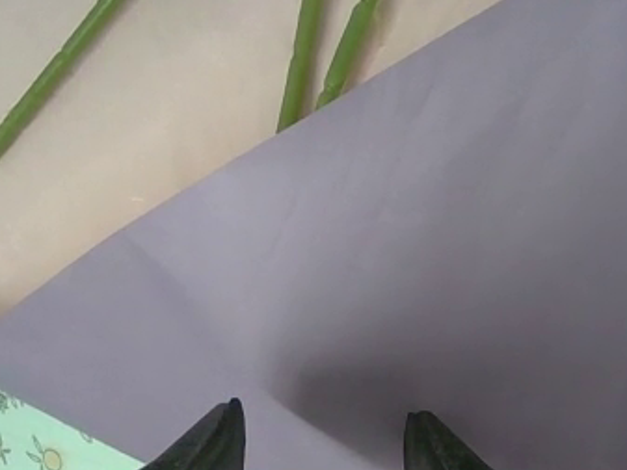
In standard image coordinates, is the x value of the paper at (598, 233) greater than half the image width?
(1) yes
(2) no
(1)
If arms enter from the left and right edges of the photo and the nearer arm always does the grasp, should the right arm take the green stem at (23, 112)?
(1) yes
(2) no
(2)
